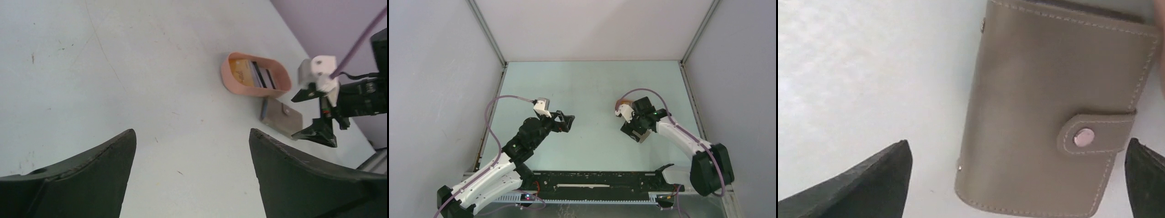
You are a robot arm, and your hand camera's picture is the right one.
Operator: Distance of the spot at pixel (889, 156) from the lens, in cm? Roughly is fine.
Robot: Its depth is about 13 cm.
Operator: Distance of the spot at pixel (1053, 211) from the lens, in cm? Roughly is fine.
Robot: Its depth is about 20 cm.
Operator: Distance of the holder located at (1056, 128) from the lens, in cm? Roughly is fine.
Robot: Its depth is about 17 cm.
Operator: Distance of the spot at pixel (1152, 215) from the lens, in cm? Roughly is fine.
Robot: Its depth is about 11 cm.
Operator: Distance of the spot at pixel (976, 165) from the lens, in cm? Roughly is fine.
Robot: Its depth is about 19 cm.
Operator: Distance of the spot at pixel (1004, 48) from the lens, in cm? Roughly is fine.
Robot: Its depth is about 16 cm.
